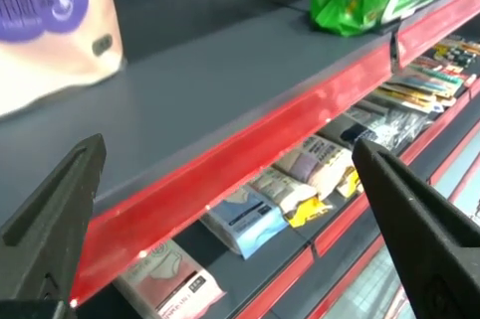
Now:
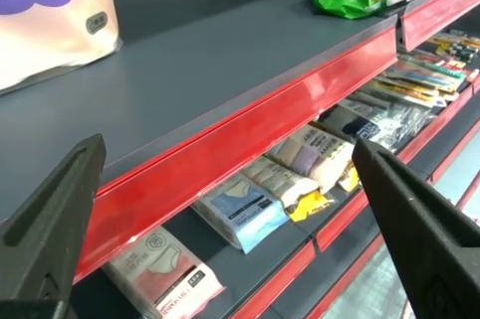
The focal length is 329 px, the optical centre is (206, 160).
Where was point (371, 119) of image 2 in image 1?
[369, 126]
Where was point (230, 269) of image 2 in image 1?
[230, 274]
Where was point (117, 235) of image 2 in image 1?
[123, 253]
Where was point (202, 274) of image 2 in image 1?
[203, 280]
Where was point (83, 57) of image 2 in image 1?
[89, 78]
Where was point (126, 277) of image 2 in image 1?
[129, 283]
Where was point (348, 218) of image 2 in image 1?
[345, 223]
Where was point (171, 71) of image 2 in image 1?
[174, 91]
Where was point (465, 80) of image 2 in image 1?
[462, 86]
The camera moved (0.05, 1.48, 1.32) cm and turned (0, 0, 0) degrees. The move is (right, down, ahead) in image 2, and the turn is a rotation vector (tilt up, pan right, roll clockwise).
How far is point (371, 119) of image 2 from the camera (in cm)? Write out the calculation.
Same point in image 1: (369, 126)
Lens distortion: small
Corrected for the turn = (369, 126) rotated by (0, 0, 0) degrees = (369, 126)
Shift in y = 126 - 119 = 7 px, too small to triangulate
Estimated depth ≈ 74.9 cm
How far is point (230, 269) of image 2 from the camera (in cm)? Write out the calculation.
Same point in image 1: (230, 274)
Lens distortion: small
Corrected for the turn = (230, 274) rotated by (0, 0, 0) degrees = (230, 274)
Shift in y = 274 - 269 = 5 px, too small to triangulate
Estimated depth ≈ 59.9 cm
